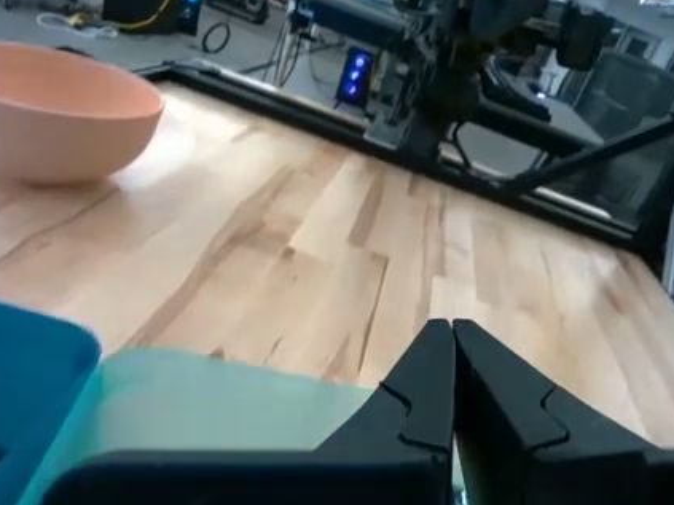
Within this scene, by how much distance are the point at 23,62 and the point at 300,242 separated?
0.266 metres

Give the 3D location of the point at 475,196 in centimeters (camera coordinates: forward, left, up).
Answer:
(71.3, -19.7, 7.9)

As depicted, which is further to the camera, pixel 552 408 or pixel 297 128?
pixel 297 128

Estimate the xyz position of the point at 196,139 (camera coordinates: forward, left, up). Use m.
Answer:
(0.594, 0.153, 0.125)

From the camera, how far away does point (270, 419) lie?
21.8cm

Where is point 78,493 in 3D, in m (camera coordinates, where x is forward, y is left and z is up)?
(0.038, 0.018, -0.017)

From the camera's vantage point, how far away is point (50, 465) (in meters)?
0.161

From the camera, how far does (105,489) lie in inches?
1.48

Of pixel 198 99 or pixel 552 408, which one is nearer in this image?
pixel 552 408

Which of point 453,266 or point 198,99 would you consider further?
point 198,99

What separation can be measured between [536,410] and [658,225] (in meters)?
0.754

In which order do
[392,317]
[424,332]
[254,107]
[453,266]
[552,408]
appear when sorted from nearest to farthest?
[552,408] → [424,332] → [392,317] → [453,266] → [254,107]

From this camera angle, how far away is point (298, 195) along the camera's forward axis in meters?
0.546

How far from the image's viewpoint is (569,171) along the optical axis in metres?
0.677

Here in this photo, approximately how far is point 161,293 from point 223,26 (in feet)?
18.803

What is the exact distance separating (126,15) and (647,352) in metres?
4.951

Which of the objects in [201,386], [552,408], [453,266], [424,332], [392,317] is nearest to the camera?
[552,408]

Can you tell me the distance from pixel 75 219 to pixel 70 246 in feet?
0.116

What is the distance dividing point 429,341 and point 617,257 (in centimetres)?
69.6

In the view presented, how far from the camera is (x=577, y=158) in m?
0.672

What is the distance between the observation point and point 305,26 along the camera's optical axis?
1228mm

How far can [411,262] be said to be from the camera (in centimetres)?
48.9

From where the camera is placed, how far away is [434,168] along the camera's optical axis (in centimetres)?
72.5
